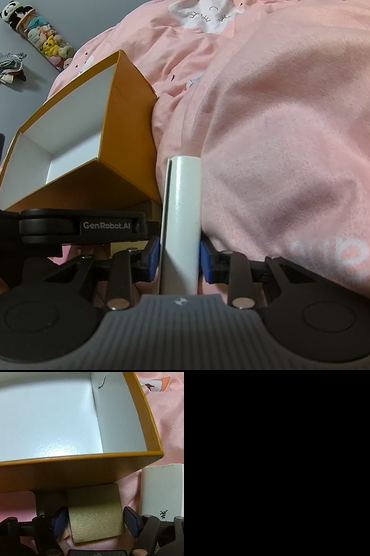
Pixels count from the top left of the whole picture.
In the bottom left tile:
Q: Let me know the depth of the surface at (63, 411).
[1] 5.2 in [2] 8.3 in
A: [2] 8.3 in
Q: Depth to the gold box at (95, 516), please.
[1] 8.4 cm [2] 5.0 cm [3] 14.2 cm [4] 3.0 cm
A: [3] 14.2 cm
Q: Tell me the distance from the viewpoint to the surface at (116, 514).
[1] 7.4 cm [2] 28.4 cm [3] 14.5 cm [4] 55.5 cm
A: [3] 14.5 cm
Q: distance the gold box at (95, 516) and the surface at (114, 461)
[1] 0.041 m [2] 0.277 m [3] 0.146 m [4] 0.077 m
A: [4] 0.077 m
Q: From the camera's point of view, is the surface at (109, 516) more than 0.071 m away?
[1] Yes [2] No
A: [1] Yes
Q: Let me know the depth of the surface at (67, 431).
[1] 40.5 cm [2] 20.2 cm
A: [2] 20.2 cm
